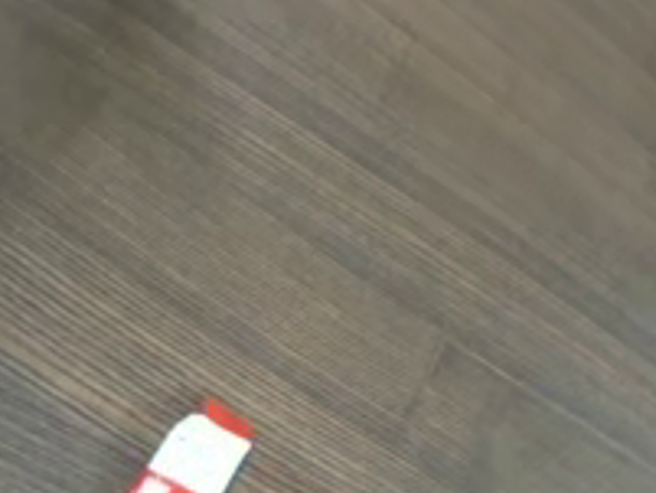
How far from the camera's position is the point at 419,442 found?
1.354 feet

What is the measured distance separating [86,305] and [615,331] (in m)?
0.235

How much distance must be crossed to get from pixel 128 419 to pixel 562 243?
20.8 cm

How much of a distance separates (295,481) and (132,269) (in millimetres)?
95

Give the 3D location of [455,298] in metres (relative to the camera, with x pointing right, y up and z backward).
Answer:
(0.053, -0.021, -0.436)

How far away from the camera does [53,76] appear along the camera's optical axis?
38.0 centimetres

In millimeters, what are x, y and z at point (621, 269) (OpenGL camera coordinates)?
(136, -10, -481)

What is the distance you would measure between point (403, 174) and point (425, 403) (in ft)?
0.306

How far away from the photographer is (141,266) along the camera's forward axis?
1.243ft

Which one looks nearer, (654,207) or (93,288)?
(93,288)

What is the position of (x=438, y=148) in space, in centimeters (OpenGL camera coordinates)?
(4.8, 4.2, -44.9)

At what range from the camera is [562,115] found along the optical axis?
1.593 feet

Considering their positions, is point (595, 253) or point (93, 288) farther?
point (595, 253)

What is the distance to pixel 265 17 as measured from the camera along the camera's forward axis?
42.5 cm

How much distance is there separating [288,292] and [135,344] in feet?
0.203

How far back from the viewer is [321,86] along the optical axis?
42.9 centimetres

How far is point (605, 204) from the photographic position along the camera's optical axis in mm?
486

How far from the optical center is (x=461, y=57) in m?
0.466

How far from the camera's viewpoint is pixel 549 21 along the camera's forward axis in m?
0.496

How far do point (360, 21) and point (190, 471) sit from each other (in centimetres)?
19.7
